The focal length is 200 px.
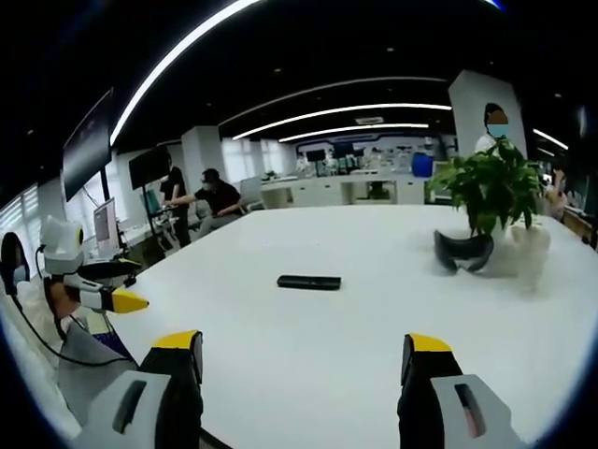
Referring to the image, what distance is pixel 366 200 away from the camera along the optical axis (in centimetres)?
320.3

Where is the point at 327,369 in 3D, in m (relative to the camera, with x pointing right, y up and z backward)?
(0.038, -0.185, -0.238)

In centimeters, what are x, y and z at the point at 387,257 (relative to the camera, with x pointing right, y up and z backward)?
(23.8, -4.7, -50.5)

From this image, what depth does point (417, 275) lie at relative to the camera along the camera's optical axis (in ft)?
1.32

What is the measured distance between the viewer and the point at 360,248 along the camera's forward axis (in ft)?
1.92

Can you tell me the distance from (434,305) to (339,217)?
0.67 metres

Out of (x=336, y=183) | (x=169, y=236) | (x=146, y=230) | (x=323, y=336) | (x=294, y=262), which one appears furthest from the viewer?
(x=336, y=183)

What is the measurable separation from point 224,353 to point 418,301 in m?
0.37

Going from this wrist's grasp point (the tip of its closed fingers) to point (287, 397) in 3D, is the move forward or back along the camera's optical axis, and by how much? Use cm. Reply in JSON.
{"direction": "forward", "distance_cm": 7.5}

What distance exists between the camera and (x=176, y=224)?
6.813 feet

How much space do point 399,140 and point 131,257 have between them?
18.643 ft

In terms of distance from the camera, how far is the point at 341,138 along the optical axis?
4648mm

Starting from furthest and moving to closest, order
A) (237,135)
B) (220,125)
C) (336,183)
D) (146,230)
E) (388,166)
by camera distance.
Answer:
(237,135) → (220,125) → (388,166) → (336,183) → (146,230)

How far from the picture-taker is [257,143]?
4750mm

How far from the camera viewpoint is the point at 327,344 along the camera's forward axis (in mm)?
284

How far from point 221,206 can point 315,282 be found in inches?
76.19

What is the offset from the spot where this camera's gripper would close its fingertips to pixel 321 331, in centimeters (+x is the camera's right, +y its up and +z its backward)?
(2.5, -10.0, -18.4)

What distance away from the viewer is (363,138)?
445.9 centimetres

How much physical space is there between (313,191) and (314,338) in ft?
8.55

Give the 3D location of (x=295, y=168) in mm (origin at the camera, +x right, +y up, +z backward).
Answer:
(-140, 1952, -5107)

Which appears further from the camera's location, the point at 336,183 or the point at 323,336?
the point at 336,183

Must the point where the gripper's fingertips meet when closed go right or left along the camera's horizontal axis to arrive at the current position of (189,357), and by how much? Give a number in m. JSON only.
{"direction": "left", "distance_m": 0.066}

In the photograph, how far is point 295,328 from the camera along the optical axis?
328 mm

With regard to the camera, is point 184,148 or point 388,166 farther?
point 184,148

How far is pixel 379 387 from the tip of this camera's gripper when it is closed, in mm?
177

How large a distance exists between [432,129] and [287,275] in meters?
5.21

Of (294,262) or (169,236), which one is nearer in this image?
(294,262)
